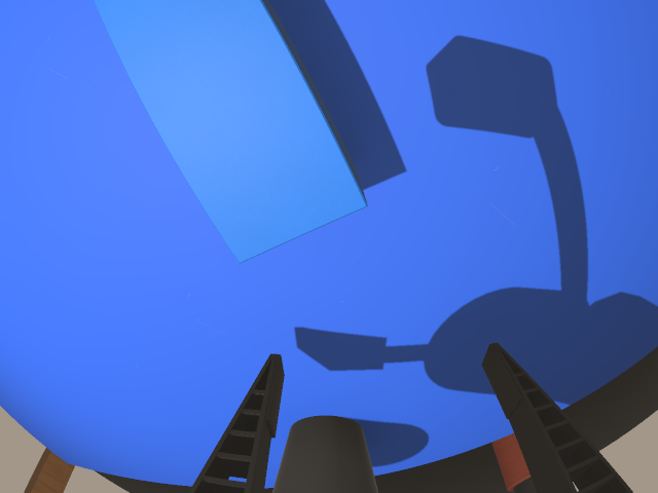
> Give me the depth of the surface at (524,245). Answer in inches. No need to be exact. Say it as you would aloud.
five inches
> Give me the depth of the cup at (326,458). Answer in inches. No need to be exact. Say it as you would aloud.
six inches
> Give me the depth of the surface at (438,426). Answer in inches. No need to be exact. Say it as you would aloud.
eight inches
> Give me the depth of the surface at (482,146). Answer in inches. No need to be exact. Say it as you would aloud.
four inches
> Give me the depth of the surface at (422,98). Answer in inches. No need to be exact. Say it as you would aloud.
four inches
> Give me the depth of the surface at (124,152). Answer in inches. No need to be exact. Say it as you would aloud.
four inches
